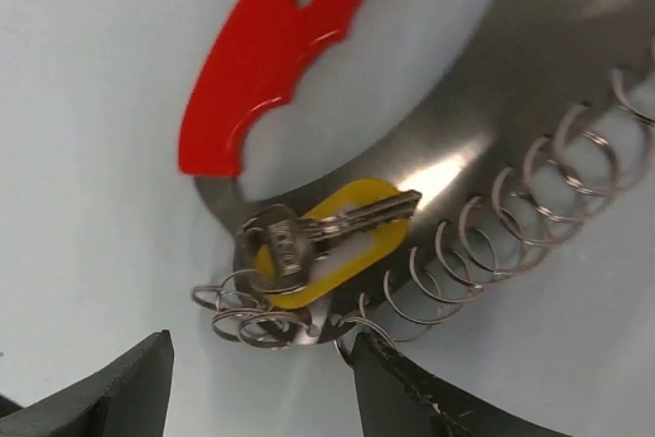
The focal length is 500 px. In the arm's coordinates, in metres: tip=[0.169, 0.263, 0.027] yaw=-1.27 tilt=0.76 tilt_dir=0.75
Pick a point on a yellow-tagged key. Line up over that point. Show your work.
Yellow-tagged key: at (360, 249)
Spot straight below the gripper: (272, 338)
Offset right in the picture ≈ 0.027 m
Offset up in the picture ≈ 0.030 m
Picture right, in the arm's axes = (cos(yaw), sin(yaw)) = (cos(-1.27), sin(-1.27)) = (0.296, -0.955)
Picture up, in the arm's axes = (-sin(yaw), cos(yaw)) = (0.955, 0.296)
Move = offset right × picture right + offset up × picture up = 0.027 × (0.296, -0.955) + 0.030 × (0.955, 0.296) = (0.037, -0.017) m
Target = tip + move = (0.169, 0.263) + (0.037, -0.017) = (0.206, 0.246) m
Distance to move = √(0.037² + (-0.017)²) = 0.041 m
Already lined up (within 0.02 m)? 0.041 ≥ 0.02, so no
